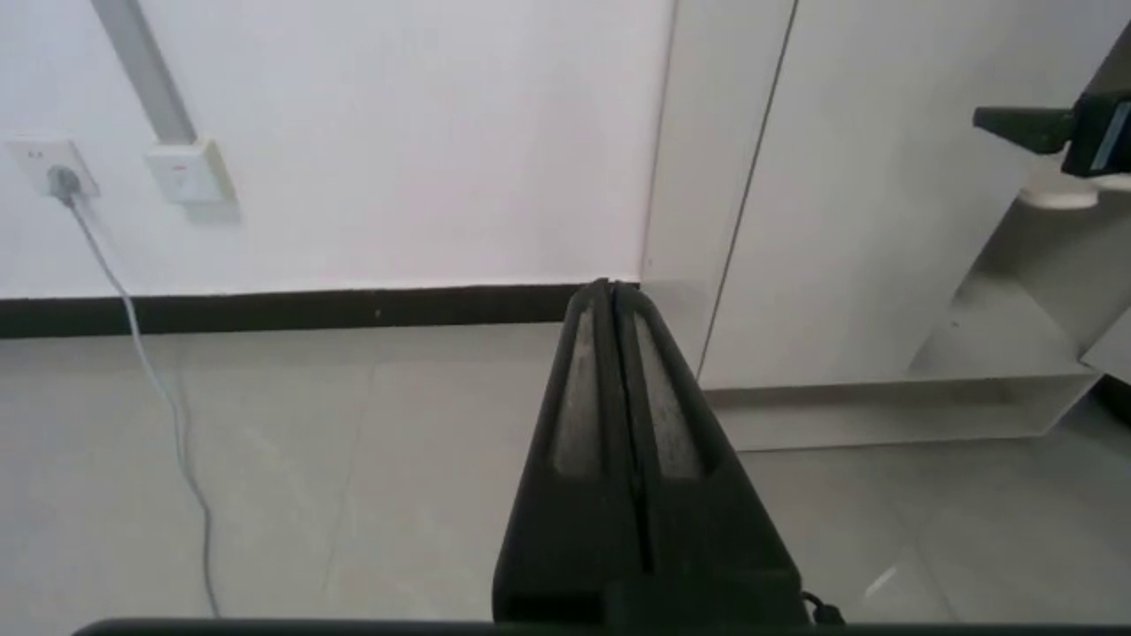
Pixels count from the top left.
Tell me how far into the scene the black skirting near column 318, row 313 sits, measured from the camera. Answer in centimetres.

I'd say 60.6 cm.

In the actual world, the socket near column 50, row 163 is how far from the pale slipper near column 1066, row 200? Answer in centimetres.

I'd say 77.9 cm.

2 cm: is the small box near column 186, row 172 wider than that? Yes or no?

Yes

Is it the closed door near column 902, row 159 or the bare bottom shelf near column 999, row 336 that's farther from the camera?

Probably the bare bottom shelf.

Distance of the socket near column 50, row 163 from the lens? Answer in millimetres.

The socket near column 50, row 163 sits about 492 mm away.

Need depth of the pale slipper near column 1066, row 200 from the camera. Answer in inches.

Estimated at 15.1 in.

